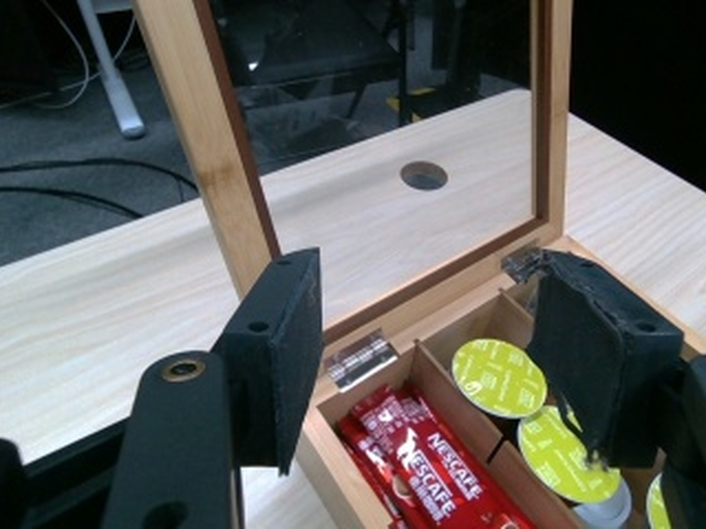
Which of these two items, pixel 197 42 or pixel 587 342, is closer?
pixel 587 342

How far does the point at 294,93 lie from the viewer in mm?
201

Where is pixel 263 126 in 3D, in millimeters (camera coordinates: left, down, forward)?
(36, -56, 198)

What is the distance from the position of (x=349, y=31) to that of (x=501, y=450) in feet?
0.693

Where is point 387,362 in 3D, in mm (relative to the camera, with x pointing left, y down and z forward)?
(-19, 55, 266)

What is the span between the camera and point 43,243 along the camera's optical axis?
4.209 ft

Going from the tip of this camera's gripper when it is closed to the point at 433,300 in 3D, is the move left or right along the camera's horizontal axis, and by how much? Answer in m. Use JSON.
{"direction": "right", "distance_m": 0.030}

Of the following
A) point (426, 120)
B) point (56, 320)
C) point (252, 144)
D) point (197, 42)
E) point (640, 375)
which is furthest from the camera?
point (56, 320)

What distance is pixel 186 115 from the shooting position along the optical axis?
0.593ft

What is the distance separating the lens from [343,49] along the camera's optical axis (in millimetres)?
207

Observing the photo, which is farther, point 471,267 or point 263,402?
point 471,267

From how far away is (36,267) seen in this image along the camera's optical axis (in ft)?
1.328

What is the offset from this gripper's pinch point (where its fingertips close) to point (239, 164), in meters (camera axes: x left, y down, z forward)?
(0.064, -0.048, 0.084)

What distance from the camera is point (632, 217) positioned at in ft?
1.513

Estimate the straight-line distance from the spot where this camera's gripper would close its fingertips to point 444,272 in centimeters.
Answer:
18.0

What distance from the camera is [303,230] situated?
22.8 centimetres

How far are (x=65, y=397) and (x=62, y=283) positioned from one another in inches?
4.14

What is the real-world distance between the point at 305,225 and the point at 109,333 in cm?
21.6

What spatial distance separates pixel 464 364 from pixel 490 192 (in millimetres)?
107

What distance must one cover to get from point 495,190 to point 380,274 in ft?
0.311

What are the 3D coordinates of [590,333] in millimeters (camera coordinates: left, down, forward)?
(-41, 12, 80)

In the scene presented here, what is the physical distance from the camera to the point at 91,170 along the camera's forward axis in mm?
1490

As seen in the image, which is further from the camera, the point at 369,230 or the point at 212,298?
the point at 212,298

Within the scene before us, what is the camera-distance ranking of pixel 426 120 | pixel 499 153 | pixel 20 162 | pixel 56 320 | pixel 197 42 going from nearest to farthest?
1. pixel 197 42
2. pixel 426 120
3. pixel 499 153
4. pixel 56 320
5. pixel 20 162

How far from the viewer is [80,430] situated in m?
0.313

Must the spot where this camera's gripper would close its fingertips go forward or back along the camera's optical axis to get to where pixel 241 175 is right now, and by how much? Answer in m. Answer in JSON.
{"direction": "forward", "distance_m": 0.086}

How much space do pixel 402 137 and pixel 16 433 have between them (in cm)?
29.6
